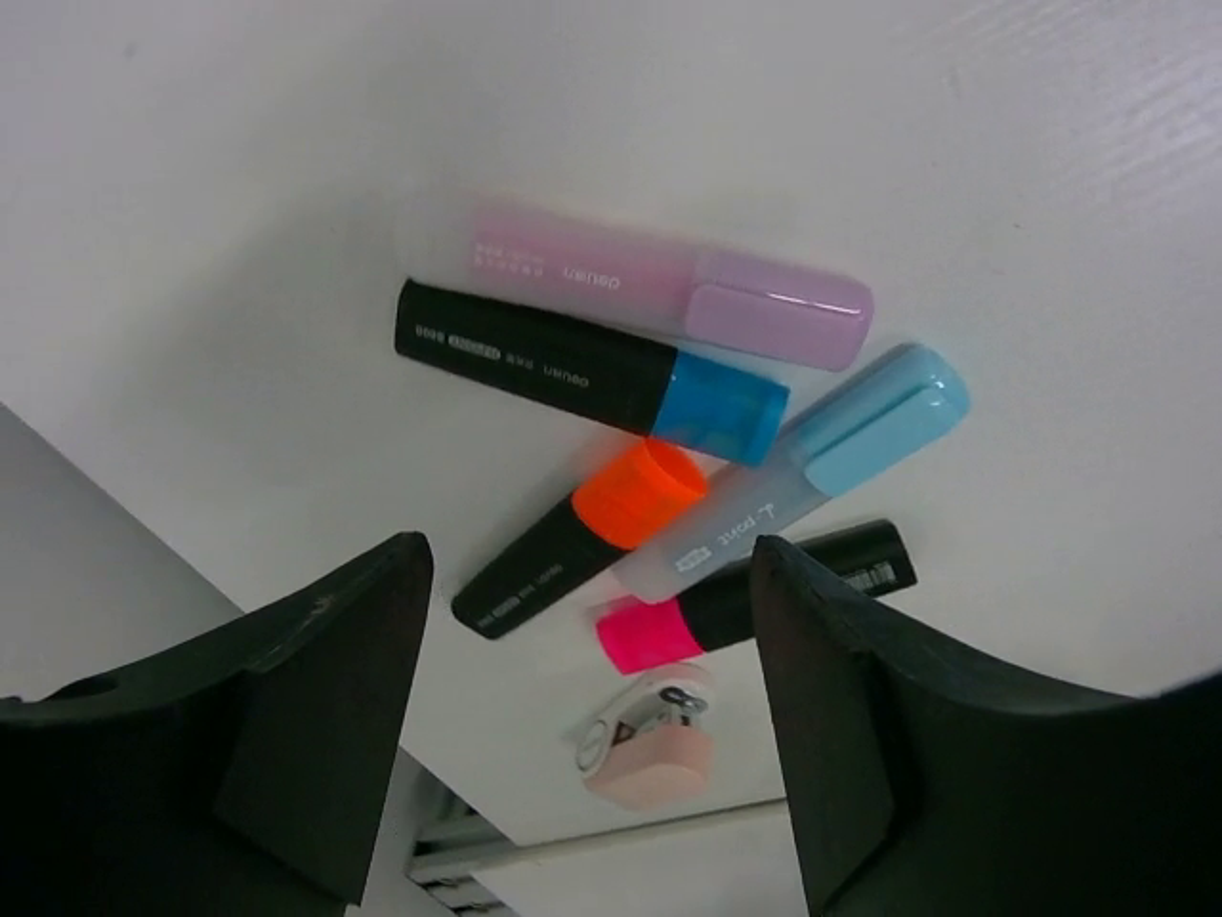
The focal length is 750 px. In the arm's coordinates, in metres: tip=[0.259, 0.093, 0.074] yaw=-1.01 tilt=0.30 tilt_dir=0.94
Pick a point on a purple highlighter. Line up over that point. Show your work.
Purple highlighter: at (541, 258)
Spot straight below the gripper: (620, 406)
Offset right in the picture ≈ -0.020 m
Offset up in the picture ≈ 0.038 m
Picture right, in the arm's axes = (cos(yaw), sin(yaw)) = (cos(-1.01), sin(-1.01)) = (0.532, -0.847)
Picture up, in the arm's axes = (-sin(yaw), cos(yaw)) = (0.847, 0.532)
Move = offset right × picture right + offset up × picture up = -0.020 × (0.532, -0.847) + 0.038 × (0.847, 0.532) = (0.022, 0.037) m
New position = tip + move = (0.259, 0.093) + (0.022, 0.037) = (0.281, 0.130) m
Distance to move = √(0.022² + 0.037²) = 0.043 m
Lined up already (within 0.02 m)? 0.043 ≥ 0.02, so no
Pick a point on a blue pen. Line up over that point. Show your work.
Blue pen: at (909, 400)
Spot straight below the gripper: (620, 406)
Offset right in the picture ≈ 0.073 m
Offset up in the picture ≈ 0.006 m
Picture right, in the arm's axes = (cos(yaw), sin(yaw)) = (cos(-1.01), sin(-1.01)) = (0.532, -0.847)
Picture up, in the arm's axes = (-sin(yaw), cos(yaw)) = (0.847, 0.532)
Move = offset right × picture right + offset up × picture up = 0.073 × (0.532, -0.847) + 0.006 × (0.847, 0.532) = (0.044, -0.059) m
New position = tip + move = (0.259, 0.093) + (0.044, -0.059) = (0.303, 0.034) m
Distance to move = √(0.044² + (-0.059)²) = 0.074 m
Lined up already (within 0.02 m)? 0.074 ≥ 0.02, so no
